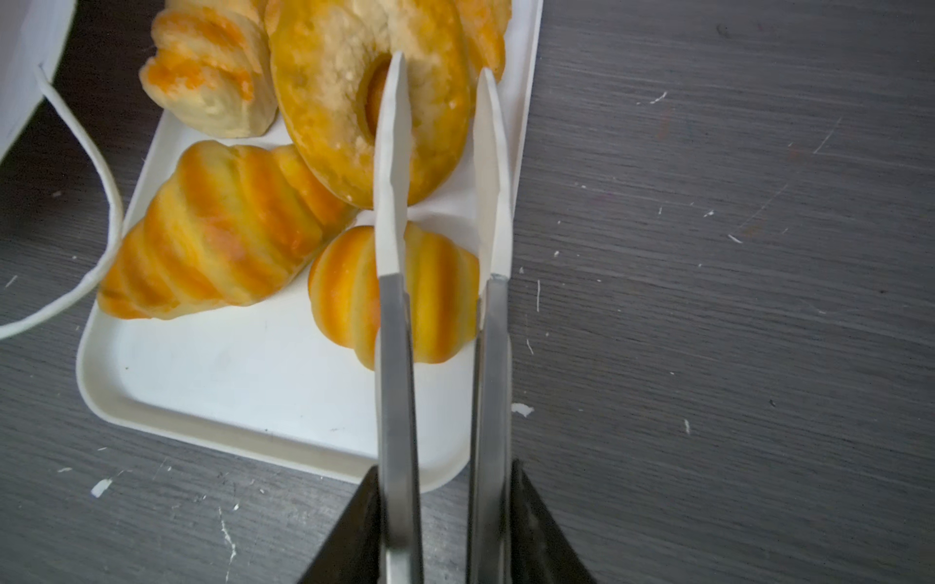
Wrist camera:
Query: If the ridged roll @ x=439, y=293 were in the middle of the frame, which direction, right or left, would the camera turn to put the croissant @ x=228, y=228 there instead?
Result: left
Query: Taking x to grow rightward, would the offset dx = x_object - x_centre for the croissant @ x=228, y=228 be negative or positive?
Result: negative
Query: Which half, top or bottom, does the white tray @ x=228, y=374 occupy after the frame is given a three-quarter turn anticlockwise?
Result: top
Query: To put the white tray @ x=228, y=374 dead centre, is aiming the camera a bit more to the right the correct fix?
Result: no
